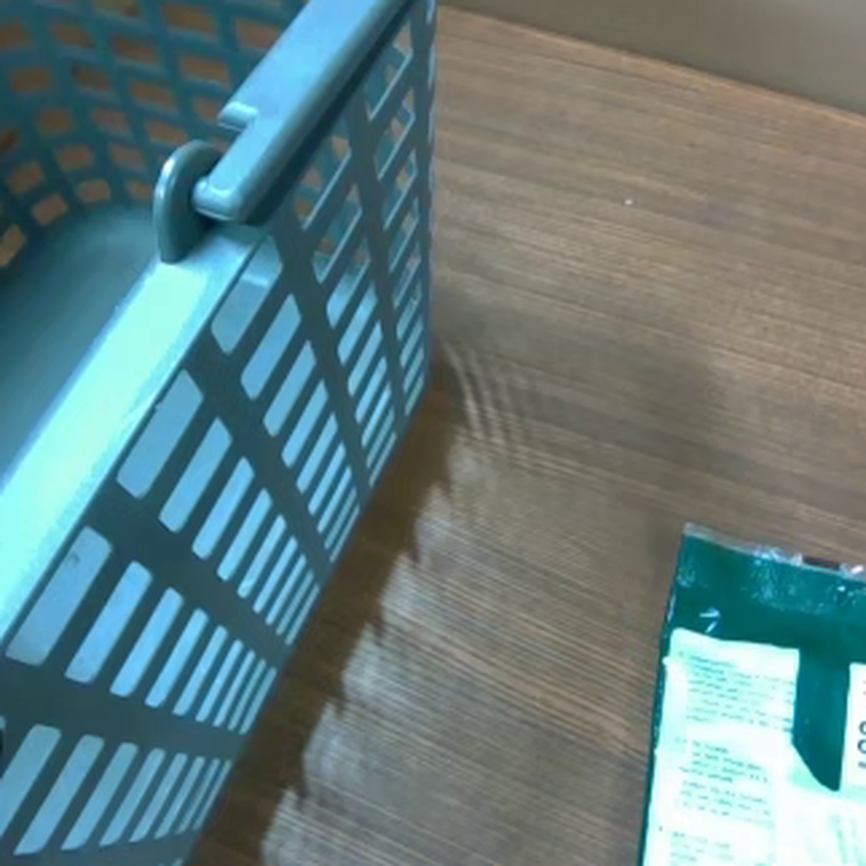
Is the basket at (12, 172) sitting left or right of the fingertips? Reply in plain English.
Left, judging by the image.
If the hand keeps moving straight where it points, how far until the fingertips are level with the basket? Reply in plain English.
36.7 cm or so.
